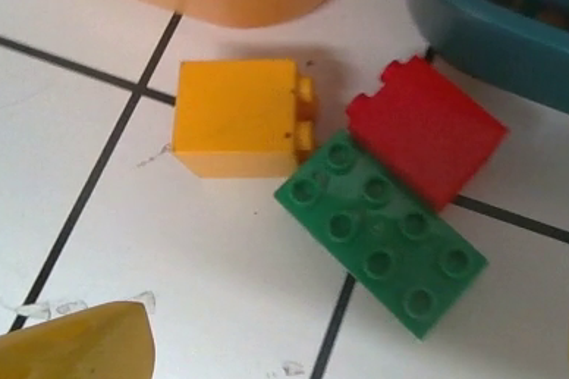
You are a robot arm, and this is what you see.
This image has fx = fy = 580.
(1) From the camera's view, which way should the small red plastic block at [424, 131] not be slid if it is meant to get closer to the small yellow-orange block at [239, 121] sideways: right or left?
Options: left | right
Solution: right
(2) If the dark teal bowl at [566, 72] were shoved to the right across the picture, would it head toward the edge or the middle?
Options: the edge | the middle
Solution: the edge
(3) If a detector's box for the small yellow-orange block at [239, 121] landed squarely on the small red plastic block at [424, 131], is the box displaced to the left or right of where it belongs?
Options: right | left
Solution: right
(4) Suppose a robot must pull the dark teal bowl at [566, 72], not push it, so it ends up further off-centre in the image. Which side of the dark teal bowl at [566, 72] should the gripper hold, left or right?
Options: left | right
Solution: right
